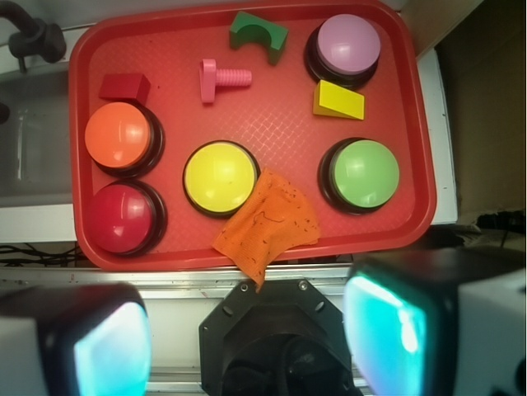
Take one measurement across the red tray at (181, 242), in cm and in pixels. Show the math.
True span ≈ 39.6 cm
Edges: (71, 149), (424, 116)
Span in the image = √((424 − 71)² + (149 − 116)²) = 355 px
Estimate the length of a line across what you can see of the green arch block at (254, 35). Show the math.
True span ≈ 6.1 cm
Edges: (232, 25), (283, 48)
Span in the image = √((283 − 232)² + (48 − 25)²) = 56 px
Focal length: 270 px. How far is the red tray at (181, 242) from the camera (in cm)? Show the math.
Distance = focal length × true span / span in the image = 270 × 39.6 / 355 = 30.1 cm
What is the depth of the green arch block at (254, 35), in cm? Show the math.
Distance = focal length × true span / span in the image = 270 × 6.1 / 56 = 29.4 cm
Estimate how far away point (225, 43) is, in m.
0.313
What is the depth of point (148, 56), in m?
0.310
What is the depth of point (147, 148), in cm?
27.8
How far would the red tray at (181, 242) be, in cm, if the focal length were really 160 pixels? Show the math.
Distance = focal length × true span / span in the image = 160 × 39.6 / 355 = 17.8 cm
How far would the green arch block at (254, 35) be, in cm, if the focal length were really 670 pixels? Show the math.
Distance = focal length × true span / span in the image = 670 × 6.1 / 56 = 73.0 cm
